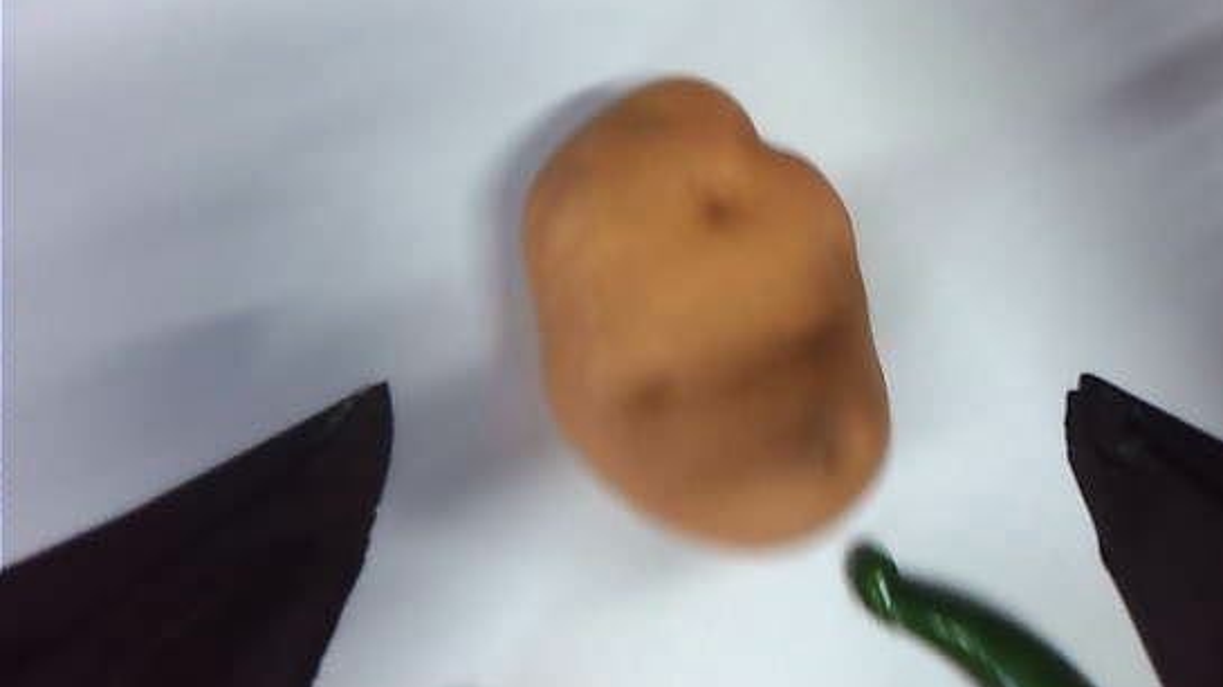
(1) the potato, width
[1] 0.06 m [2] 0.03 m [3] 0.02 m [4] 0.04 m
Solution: [1] 0.06 m
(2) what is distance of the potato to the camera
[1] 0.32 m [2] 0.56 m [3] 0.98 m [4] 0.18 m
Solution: [4] 0.18 m
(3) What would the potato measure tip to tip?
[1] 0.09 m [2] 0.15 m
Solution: [1] 0.09 m
